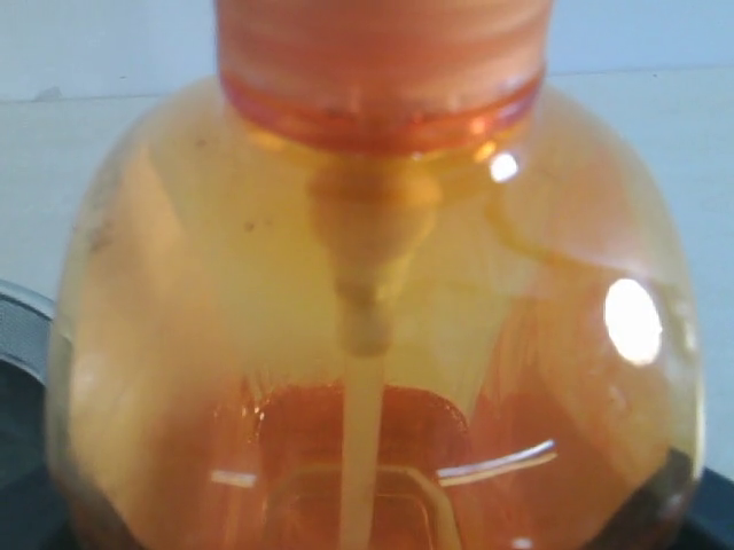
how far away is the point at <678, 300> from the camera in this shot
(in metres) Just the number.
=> 0.303
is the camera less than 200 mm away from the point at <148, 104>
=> No.
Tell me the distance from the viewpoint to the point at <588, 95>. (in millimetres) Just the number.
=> 439
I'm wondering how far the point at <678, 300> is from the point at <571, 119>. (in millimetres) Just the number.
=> 167
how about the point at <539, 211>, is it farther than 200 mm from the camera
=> Yes.
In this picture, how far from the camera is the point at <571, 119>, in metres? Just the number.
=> 0.415
